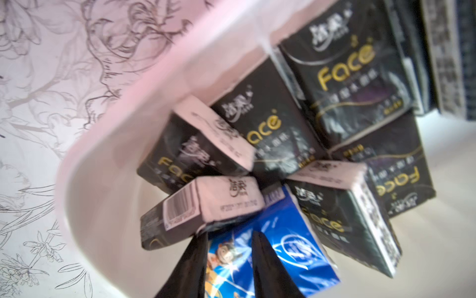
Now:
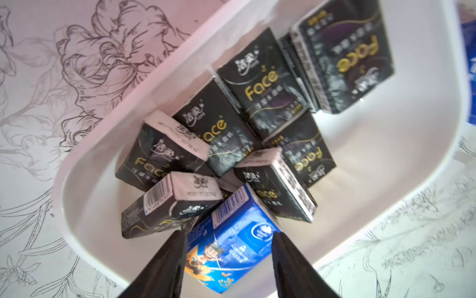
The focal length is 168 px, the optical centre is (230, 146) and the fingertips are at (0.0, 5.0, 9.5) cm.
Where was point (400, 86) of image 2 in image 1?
out of view
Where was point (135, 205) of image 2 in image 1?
[155, 214]
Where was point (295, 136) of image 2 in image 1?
[384, 147]
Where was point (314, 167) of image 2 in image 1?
[402, 194]
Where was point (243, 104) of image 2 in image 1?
[311, 95]
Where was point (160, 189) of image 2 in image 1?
[182, 199]
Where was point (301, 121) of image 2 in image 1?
[397, 127]
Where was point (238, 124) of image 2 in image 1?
[297, 123]
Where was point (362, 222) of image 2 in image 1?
out of view
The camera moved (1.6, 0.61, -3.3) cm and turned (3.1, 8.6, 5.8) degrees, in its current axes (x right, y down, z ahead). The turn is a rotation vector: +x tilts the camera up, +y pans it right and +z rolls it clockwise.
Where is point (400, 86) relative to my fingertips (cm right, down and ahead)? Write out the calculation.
In image 1: out of view, so can't triangulate
Depth by eye ≈ 12.6 cm
Right of the camera ≈ 12.9 cm
Down from the camera ≈ -4.2 cm
Offset = (right, down, depth) − fingertips = (12.9, -4.2, 12.6) − (0.0, 5.0, 9.5) = (12.9, -9.2, 3.1) cm
Between the fingers? no
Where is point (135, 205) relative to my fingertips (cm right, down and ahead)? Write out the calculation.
In image 1: (155, 214)
Lens distortion: small
Corrected for the turn = (155, 214) rotated by (-3.1, -8.6, -5.8) degrees = (129, 240)
Disparity in y = 240 − 205 = 35 px
Pixels from centre = 240 − 146 = 94 px
Depth = (focal length × move down − pixels from centre × move ahead) ÷ disparity = (168 × 0.61 − 94 × (-3.3)) ÷ 35 = (102.48 − (-310.2)) ÷ 35 = 412.68 ÷ 35 = 11.8 cm
Right of the camera ≈ -6.6 cm
Down from the camera ≈ 3.9 cm
Offset = (right, down, depth) − fingertips = (-6.6, 3.9, 11.8) − (0.0, 5.0, 9.5) = (-6.6, -1.1, 2.3) cm
Between the fingers? no
